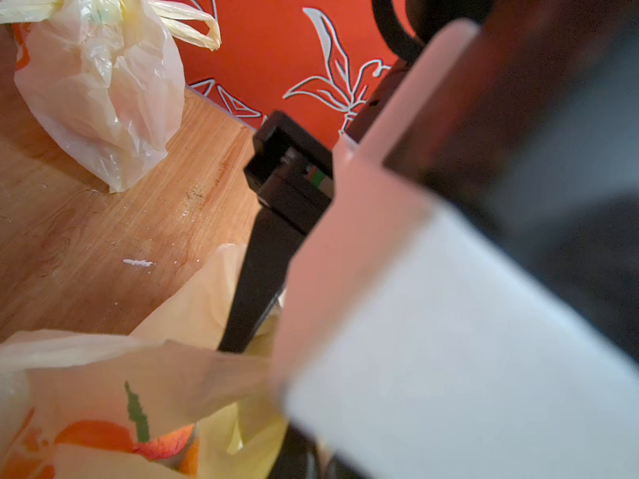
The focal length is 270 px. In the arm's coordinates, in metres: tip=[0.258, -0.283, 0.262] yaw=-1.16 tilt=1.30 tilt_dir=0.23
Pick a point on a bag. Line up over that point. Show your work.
Bag: at (99, 68)
Spot straight below the gripper: (174, 462)
Gap right in the image ~ -0.201 m
Gap up in the image ~ 0.273 m
Image right, in the arm's axes = (cos(yaw), sin(yaw)) = (cos(-1.16), sin(-1.16)) = (0.399, -0.917)
Image up, in the arm's axes = (-sin(yaw), cos(yaw)) = (0.917, 0.399)
Move = gap right * image right + gap up * image up = -0.201 * (0.399, -0.917) + 0.273 * (0.917, 0.399) = (0.170, 0.293) m
Target = tip + move = (0.258, -0.283) + (0.170, 0.293) = (0.428, 0.010) m
Length of the move = sqrt(0.170**2 + 0.293**2) = 0.339 m
Lined up before the move (within 0.02 m)? 0.339 >= 0.02, so no
